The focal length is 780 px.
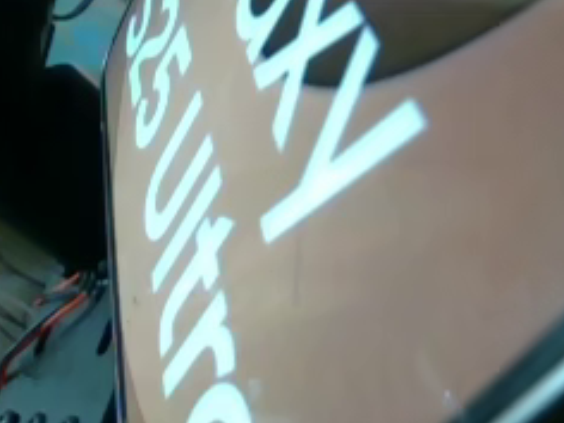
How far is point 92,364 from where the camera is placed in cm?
26.5

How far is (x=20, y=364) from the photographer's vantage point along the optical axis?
28.9 centimetres

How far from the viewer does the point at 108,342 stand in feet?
0.884

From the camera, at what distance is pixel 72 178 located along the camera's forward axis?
0.886 ft

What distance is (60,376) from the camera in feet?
0.892

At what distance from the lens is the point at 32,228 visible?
27.2cm

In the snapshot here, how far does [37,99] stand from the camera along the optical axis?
25.4 centimetres

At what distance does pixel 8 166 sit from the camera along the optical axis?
0.252 meters
